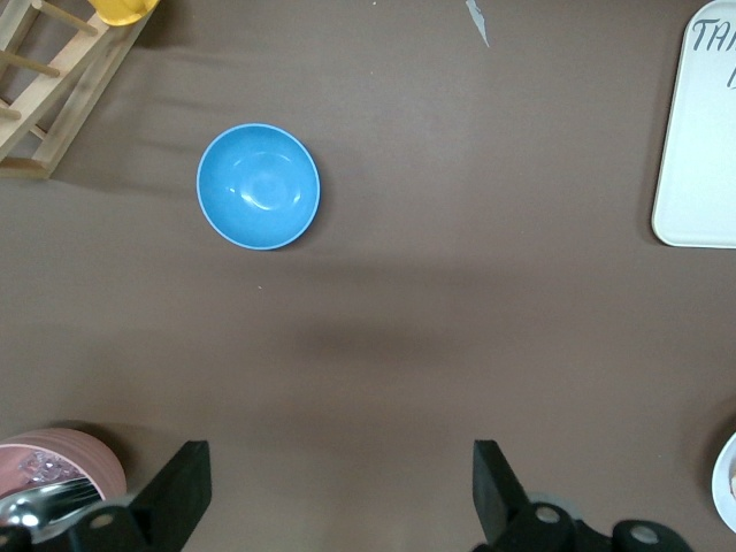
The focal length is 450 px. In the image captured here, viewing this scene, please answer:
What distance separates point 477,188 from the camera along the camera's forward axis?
53.1 centimetres

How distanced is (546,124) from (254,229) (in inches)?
14.26

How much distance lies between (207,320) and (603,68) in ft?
1.843

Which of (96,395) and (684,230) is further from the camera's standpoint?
(96,395)

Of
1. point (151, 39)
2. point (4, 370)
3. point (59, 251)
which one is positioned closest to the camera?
point (151, 39)

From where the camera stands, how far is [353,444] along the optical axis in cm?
60.6

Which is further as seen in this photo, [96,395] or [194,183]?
[96,395]

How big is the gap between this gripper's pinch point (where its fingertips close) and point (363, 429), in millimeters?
458

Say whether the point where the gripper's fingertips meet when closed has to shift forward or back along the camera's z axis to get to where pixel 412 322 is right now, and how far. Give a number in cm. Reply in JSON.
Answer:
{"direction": "forward", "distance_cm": 40.4}

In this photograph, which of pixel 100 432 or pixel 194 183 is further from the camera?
pixel 100 432

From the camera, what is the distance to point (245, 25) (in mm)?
500

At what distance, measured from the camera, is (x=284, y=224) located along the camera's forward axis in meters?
0.528

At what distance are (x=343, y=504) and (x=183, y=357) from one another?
0.994ft

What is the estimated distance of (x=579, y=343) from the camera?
1.865 ft

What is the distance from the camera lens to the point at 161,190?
0.541 metres

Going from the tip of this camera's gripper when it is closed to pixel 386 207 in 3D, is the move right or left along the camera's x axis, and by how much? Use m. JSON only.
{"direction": "right", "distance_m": 0.029}

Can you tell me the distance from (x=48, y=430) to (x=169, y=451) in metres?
0.154

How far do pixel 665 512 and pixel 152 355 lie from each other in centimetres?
73.7

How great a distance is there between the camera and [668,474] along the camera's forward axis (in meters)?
0.605

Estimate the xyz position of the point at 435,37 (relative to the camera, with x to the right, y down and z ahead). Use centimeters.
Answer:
(7.1, -27.4, 49.7)

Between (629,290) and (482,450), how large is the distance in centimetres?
50.3

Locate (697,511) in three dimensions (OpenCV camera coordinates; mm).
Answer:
(454, 321, 616)

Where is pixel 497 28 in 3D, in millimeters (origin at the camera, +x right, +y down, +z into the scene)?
(140, -283, 494)

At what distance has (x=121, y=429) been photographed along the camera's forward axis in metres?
0.611

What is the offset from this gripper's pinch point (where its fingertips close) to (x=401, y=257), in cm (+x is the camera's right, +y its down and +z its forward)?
(4.7, -9.2, 38.7)

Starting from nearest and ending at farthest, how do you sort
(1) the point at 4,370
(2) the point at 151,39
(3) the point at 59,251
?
(2) the point at 151,39
(3) the point at 59,251
(1) the point at 4,370

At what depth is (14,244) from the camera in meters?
0.560
